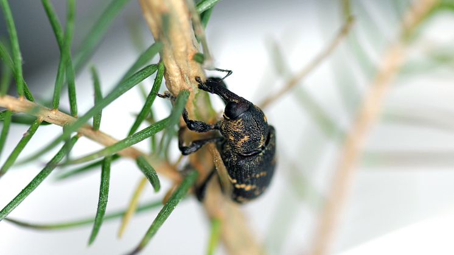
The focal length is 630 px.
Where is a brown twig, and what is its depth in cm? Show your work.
Location: (310, 65)
Endpoints: (261, 108), (353, 22)
Size in pixels = √((353 − 261)² + (108 − 22)²) = 126 px
Actual size ≈ 1.1 cm
Distance from the camera = focal length × actual size ÷ size in pixels = 630 × 1.1 ÷ 126 = 5.5 cm
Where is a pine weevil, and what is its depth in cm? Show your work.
Location: (237, 142)
Endpoints: (210, 78), (257, 196)
Size in pixels = √((257 − 210)² + (196 − 78)²) = 127 px
Actual size ≈ 1.3 cm
Distance from the camera = focal length × actual size ÷ size in pixels = 630 × 1.3 ÷ 127 = 6.4 cm
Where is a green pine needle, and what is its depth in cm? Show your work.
Location: (81, 221)
Endpoints: (5, 220), (162, 204)
Size in pixels = √((162 − 5)² + (220 − 204)²) = 158 px
Actual size ≈ 1.3 cm
Distance from the camera = focal length × actual size ÷ size in pixels = 630 × 1.3 ÷ 158 = 5.2 cm
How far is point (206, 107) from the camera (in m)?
0.052
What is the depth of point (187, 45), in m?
0.045
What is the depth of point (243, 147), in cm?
6.6
